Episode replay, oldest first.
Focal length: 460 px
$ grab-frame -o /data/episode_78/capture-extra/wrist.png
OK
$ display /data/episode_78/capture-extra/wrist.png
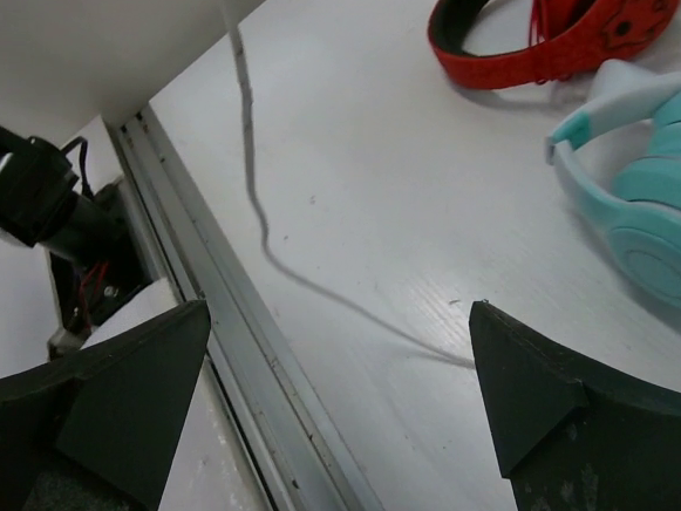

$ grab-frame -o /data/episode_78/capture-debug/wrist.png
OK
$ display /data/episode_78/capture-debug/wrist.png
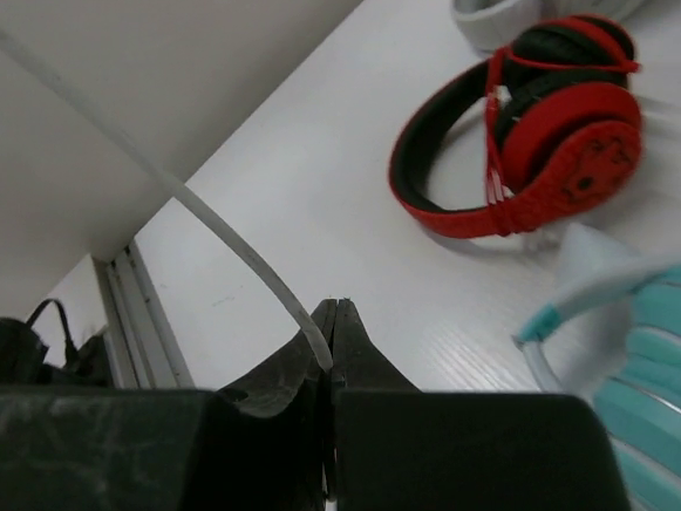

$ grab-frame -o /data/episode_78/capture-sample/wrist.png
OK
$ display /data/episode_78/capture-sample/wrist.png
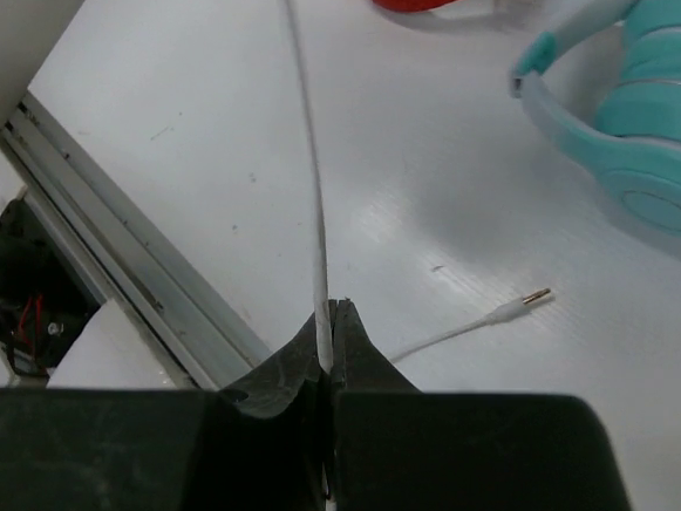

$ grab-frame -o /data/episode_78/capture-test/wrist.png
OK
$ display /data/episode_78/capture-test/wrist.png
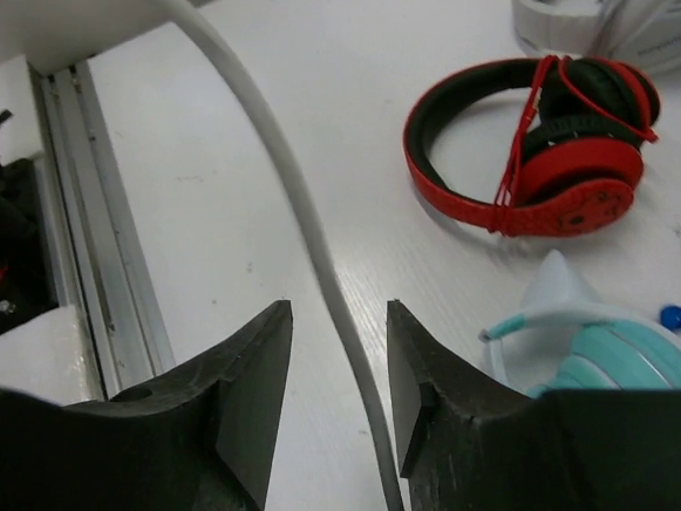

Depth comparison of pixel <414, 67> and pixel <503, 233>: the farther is pixel <414, 67>.
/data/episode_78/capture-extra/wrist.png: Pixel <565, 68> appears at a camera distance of 31cm.
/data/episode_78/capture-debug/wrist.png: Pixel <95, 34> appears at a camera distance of 59cm.
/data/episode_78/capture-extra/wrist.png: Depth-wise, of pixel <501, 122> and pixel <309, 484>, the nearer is pixel <309, 484>.
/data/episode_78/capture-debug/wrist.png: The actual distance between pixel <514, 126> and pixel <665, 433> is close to 18cm.
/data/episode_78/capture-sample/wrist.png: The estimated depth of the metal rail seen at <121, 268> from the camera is 40cm.
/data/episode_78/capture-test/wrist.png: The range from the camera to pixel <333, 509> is 29cm.
